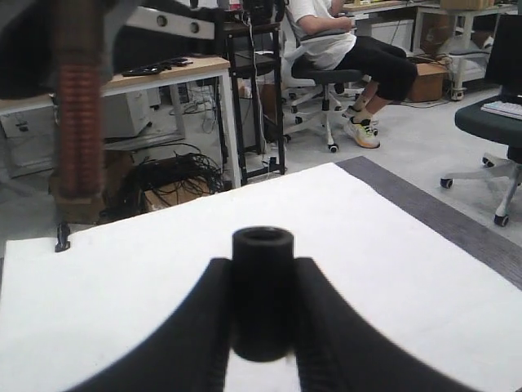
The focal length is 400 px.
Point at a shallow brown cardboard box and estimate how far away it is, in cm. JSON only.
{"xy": [426, 89], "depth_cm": 311.6}
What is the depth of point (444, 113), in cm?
296.7
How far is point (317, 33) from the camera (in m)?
2.252
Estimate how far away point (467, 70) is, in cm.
303.3
